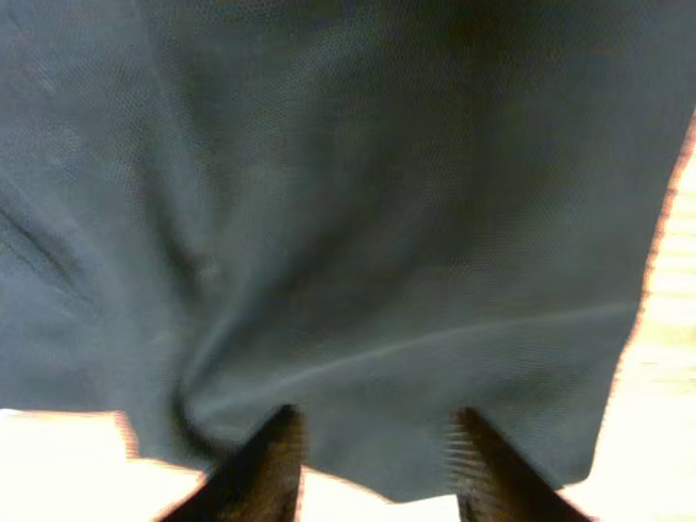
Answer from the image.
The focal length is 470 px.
Prompt: Move the end effector until it points at the fabric at (x=274, y=203) — how far in each direction, sideways and vertical?
(1) right by 3.2 cm / down by 2.6 cm (2) right by 3.2 cm / up by 2.6 cm (3) left by 3.2 cm / down by 2.6 cm (4) left by 3.2 cm / up by 2.6 cm
Response: (4) left by 3.2 cm / up by 2.6 cm

Prompt: What forward distance along the gripper's pointing direction separates the fingertips from the fabric at (x=274, y=203)?
(1) 6.9 cm (2) 4.6 cm
Response: (1) 6.9 cm

